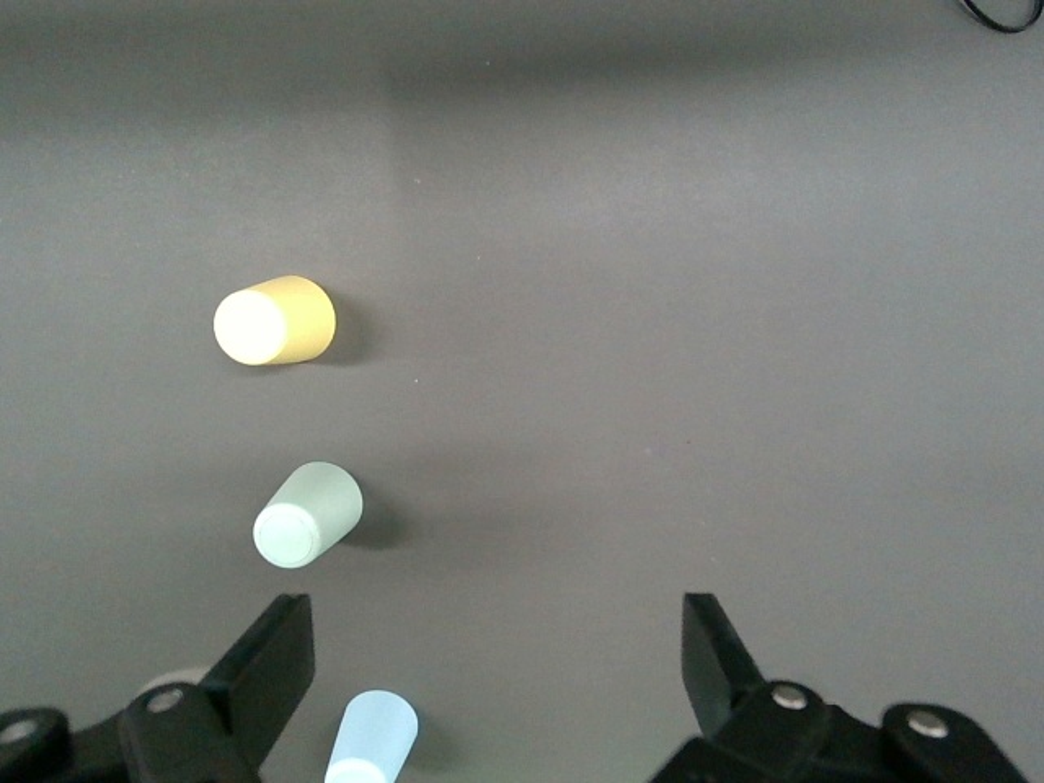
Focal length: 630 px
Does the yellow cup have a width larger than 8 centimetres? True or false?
False
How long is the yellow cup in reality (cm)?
About 10.0 centimetres
